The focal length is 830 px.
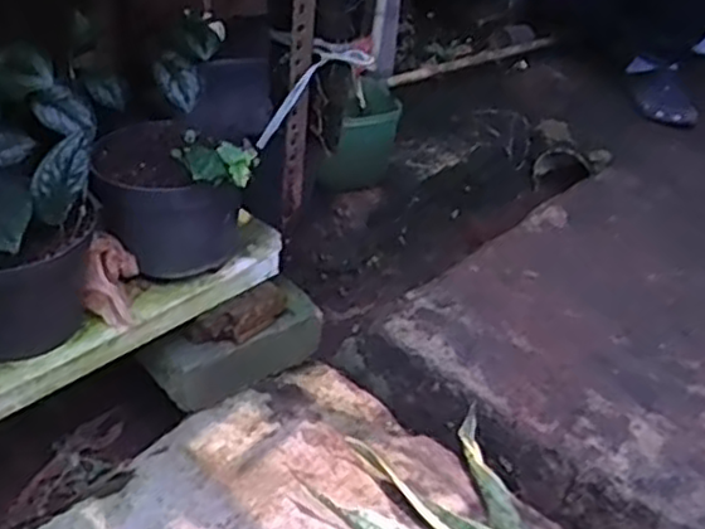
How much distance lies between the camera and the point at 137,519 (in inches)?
34.47

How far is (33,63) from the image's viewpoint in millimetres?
830

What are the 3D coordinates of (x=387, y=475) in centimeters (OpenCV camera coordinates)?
(3.8, 23.5, 93.8)

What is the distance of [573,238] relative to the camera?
56.82 inches

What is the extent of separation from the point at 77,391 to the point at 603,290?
0.805m

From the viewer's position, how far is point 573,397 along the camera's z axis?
3.628 ft

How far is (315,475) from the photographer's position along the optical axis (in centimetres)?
94.3

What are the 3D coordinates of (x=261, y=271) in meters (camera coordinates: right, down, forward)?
(-0.114, 0.008, 1.028)

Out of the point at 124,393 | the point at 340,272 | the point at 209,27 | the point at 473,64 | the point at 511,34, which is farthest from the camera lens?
the point at 511,34

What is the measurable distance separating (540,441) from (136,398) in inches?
20.85

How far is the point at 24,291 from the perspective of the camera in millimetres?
780

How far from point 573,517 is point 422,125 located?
0.886m

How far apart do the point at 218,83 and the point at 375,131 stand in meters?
0.303

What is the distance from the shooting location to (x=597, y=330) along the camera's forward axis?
121.7 centimetres

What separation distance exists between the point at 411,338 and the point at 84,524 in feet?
1.650

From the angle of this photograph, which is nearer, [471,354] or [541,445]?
[541,445]

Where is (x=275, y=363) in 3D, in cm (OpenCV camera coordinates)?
(-10.0, 12.7, 107.0)

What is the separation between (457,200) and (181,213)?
0.920 meters

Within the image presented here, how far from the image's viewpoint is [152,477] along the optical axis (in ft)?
3.028

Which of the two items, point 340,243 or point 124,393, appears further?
point 340,243

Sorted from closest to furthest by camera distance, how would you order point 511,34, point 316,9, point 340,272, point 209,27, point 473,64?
point 316,9 < point 209,27 < point 340,272 < point 473,64 < point 511,34

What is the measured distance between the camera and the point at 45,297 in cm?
81.9

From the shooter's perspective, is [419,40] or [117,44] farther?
[419,40]
